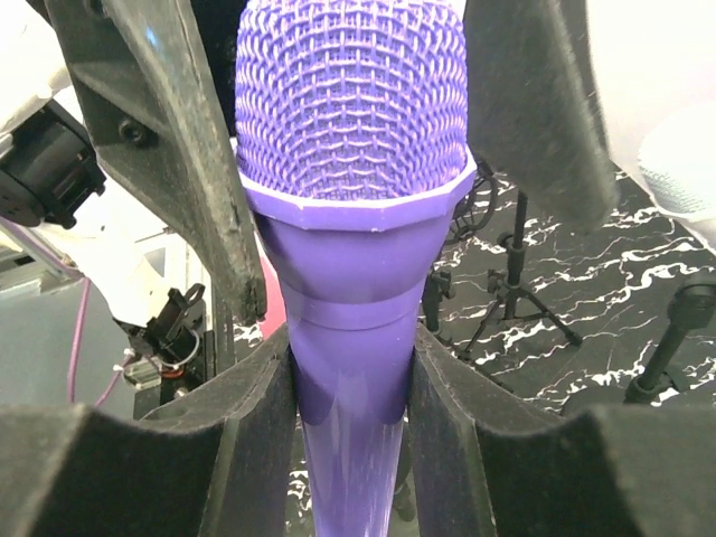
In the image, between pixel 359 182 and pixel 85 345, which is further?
pixel 85 345

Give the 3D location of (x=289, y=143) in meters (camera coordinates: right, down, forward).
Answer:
(-0.012, -0.022, 0.073)

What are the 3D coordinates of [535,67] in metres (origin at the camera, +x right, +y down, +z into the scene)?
(0.046, -0.054, 0.114)

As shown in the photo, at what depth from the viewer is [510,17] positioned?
11.6 centimetres

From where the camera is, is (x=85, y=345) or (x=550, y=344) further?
(x=85, y=345)

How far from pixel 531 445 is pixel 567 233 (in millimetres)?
719

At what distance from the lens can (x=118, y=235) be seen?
1.568 ft

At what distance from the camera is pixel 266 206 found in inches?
3.09

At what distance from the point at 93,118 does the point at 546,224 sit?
70.2 cm

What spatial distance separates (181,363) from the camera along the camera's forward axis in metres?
0.652

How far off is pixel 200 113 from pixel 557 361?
581 millimetres

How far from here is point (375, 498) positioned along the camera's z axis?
14.2 cm

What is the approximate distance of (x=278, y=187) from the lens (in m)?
0.077

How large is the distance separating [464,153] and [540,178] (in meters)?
0.050

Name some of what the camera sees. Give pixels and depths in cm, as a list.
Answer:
- tripod stands (517, 252): 48.3 cm

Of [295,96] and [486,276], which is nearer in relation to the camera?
[295,96]

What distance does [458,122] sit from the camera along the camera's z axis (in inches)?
3.06

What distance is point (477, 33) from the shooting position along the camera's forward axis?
0.128 metres
